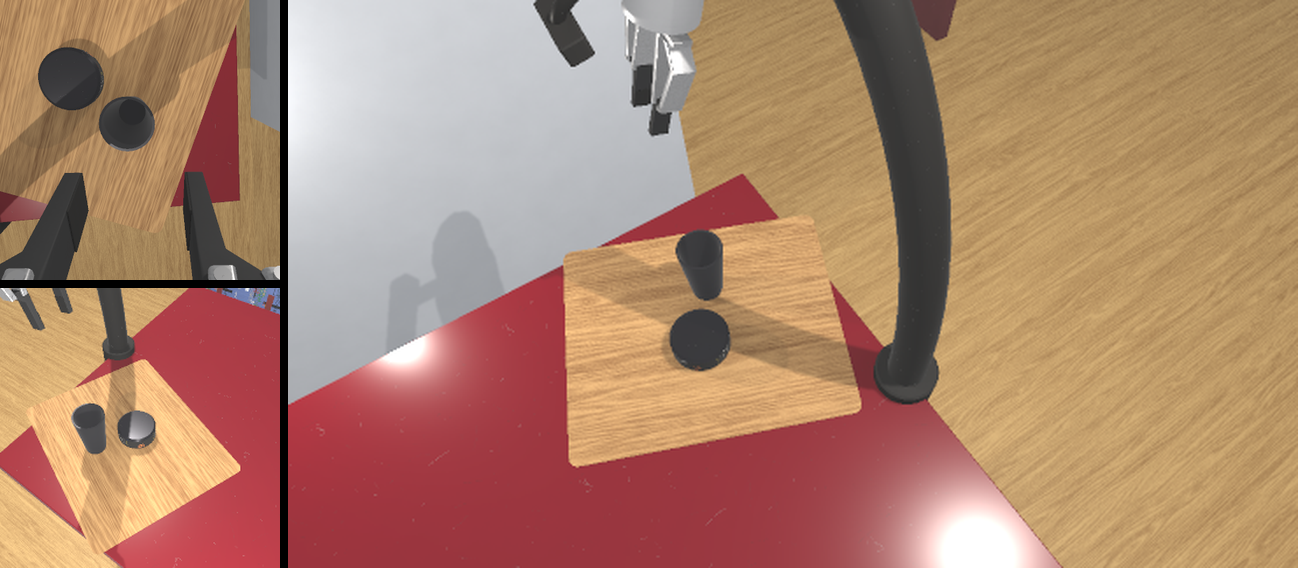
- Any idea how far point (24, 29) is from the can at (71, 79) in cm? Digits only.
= 10.2
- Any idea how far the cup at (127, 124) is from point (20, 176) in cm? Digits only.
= 18.9
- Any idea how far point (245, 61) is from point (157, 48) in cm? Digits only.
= 87.1
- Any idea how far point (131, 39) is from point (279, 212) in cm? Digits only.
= 120.7
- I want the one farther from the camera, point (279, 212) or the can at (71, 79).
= point (279, 212)
